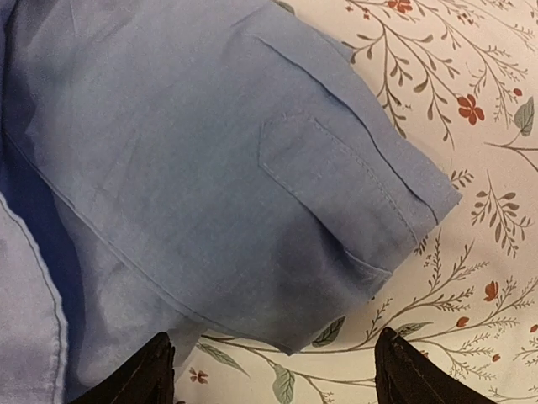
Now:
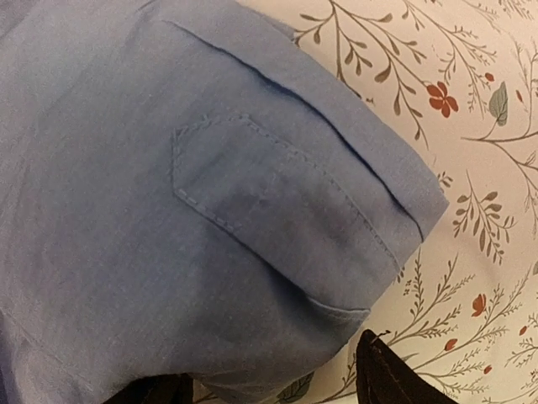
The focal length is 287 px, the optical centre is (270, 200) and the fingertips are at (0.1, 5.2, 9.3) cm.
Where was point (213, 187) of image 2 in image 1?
[286, 164]
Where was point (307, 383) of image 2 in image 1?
[337, 329]
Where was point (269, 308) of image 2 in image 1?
[316, 252]
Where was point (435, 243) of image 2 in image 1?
[454, 227]
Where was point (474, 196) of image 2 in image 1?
[493, 193]
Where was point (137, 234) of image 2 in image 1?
[230, 190]
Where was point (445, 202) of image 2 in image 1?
[456, 197]
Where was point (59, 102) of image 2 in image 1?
[167, 89]
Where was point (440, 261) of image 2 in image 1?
[457, 243]
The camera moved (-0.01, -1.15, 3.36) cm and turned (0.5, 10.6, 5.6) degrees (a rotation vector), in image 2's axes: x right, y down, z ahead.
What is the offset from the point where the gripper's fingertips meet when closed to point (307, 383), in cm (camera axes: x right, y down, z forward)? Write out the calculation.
Match in image 1: (337, 329)
Lens distortion: too large to triangulate
Depth: about 10.0 cm
Right of the camera: about 1.5 cm
Down from the camera: about 7.4 cm
From the fingertips = (right, down, depth) - fingertips = (1.5, 7.4, 10.0) - (0.1, 5.2, 9.3) = (1.4, 2.2, 0.7) cm
Between the fingers? no
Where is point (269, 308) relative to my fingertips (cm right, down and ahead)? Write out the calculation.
Match in image 1: (316, 252)
Lens distortion: too large to triangulate
Depth: about 8.8 cm
Right of the camera: about 0.0 cm
Down from the camera: about 3.5 cm
From the fingertips = (right, down, depth) - fingertips = (0.0, 3.5, 8.8) - (0.1, 5.2, 9.3) = (-0.1, -1.7, -0.5) cm
Between the fingers? maybe
